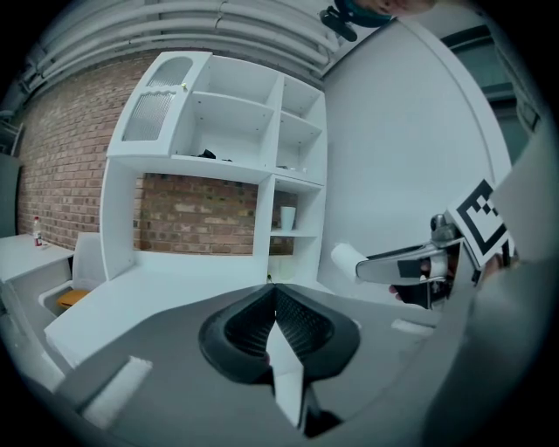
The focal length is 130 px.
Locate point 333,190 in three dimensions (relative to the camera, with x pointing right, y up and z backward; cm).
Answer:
(45.0, 25.3, -102.3)

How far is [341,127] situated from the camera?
0.91 metres

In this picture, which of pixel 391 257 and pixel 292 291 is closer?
pixel 292 291

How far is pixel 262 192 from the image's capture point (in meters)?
0.65

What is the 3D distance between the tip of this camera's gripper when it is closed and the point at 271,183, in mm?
488

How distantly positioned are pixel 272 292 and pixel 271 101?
89.0cm

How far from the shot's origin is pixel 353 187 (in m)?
0.86

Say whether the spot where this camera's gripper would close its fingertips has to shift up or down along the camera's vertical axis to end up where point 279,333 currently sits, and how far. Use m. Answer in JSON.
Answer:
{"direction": "down", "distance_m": 0.264}

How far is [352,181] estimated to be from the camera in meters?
0.86

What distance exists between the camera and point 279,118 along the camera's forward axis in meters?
0.53

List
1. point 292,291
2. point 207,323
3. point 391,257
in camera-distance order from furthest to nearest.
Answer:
point 391,257 → point 292,291 → point 207,323

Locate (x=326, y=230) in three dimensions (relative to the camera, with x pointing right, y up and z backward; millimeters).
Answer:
(404, -80, -1074)

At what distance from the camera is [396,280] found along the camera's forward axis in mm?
106

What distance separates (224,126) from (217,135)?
0.241 ft

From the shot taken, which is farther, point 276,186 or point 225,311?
point 276,186

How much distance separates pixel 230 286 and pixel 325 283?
0.83 metres

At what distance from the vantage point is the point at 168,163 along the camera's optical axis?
42.5 centimetres

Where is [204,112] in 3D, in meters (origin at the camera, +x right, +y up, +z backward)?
(-0.375, 0.559, -0.505)

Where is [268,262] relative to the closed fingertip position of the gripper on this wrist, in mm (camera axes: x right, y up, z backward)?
(-67, -195, -667)

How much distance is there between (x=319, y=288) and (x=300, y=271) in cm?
19.2

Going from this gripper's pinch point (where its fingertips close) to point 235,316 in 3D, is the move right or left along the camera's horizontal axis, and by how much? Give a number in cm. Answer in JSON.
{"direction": "left", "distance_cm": 3.1}

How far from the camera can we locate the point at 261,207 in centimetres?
64.7

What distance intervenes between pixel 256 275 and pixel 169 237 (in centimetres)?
55.9

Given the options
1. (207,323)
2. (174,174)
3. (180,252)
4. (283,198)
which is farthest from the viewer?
(283,198)

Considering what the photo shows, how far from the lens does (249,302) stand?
0.250ft

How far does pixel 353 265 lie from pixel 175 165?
2.236ft
